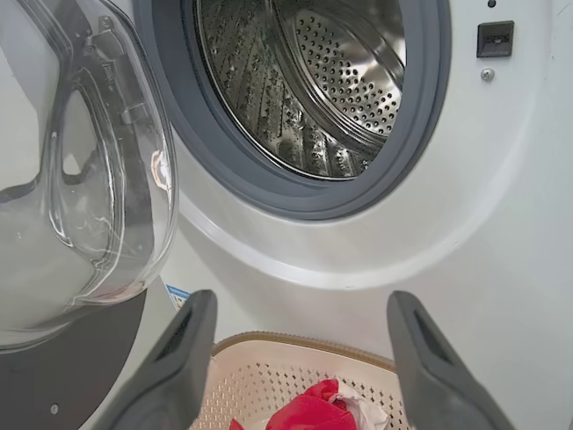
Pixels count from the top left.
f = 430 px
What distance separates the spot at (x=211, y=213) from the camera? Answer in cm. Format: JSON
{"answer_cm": 54.5}
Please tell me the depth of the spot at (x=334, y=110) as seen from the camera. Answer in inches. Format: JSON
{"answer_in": 29.4}
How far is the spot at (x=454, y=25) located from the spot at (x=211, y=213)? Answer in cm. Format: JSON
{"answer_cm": 34.9}
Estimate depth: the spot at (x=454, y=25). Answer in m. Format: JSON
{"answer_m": 0.293}
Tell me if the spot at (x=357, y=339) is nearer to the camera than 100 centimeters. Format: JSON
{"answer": true}
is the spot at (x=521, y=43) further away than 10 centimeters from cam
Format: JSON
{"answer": true}
